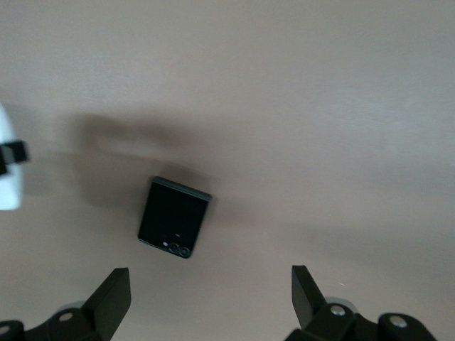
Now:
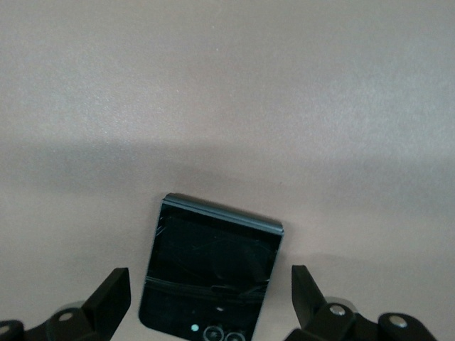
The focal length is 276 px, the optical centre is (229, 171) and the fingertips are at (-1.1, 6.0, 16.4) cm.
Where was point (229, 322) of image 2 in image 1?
[182, 242]
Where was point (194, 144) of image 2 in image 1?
[175, 154]
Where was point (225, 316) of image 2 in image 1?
[180, 239]
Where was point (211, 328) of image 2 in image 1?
[173, 244]
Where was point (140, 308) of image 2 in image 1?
[138, 232]
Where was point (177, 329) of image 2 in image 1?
[156, 243]
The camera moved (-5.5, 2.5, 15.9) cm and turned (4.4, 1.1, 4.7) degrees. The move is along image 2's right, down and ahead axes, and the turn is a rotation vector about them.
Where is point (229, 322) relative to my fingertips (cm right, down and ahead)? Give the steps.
Same point in image 1: (182, 242)
Lens distortion: small
Without the rotation = (182, 242) rotated by (-4.4, -1.1, -4.7) degrees = (182, 269)
Disparity in y = 269 - 322 = -53 px
Pixels from centre = 269 - 171 = 98 px
Depth = (focal length * move down - pixels from centre * move ahead) / disparity = (276 * 2.5 - 98 * 15.9) / (-53) = (690 - 1558.2) / (-53) = -868.2 / (-53) = 16.4 cm
Right of the camera = (x - centre x) * depth / focal length = (229 - 229) * 16.4 / 276 = 0.0 cm
Down from the camera = (y - centre y) * depth / focal length = (322 - 171) * 16.4 / 276 = 9.0 cm
Offset = (right, down, depth) - fingertips = (0.0, 9.0, 16.4) - (-1.1, 6.0, 16.4) = (1.1, 3.0, 0.0) cm
Would closing now pinch that exact spot? no
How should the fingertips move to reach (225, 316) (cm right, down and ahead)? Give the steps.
Same point in image 1: (180, 239)
Lens distortion: small
Without the rotation = (180, 239) rotated by (-4.4, -1.1, -4.7) degrees = (180, 266)
Disparity in y = 266 - 316 = -50 px
Pixels from centre = 266 - 171 = 95 px
Depth = (focal length * move down - pixels from centre * move ahead) / disparity = (276 * 2.5 - 95 * 15.9) / (-50) = (690 - 1510.5) / (-50) = -820.5 / (-50) = 16.4 cm
Right of the camera = (x - centre x) * depth / focal length = (225 - 229) * 16.4 / 276 = -0.2 cm
Down from the camera = (y - centre y) * depth / focal length = (316 - 171) * 16.4 / 276 = 8.6 cm
Offset = (right, down, depth) - fingertips = (-0.2, 8.6, 16.4) - (-1.1, 6.0, 16.4) = (0.9, 2.6, 0.0) cm
Would closing now pinch that exact spot? no
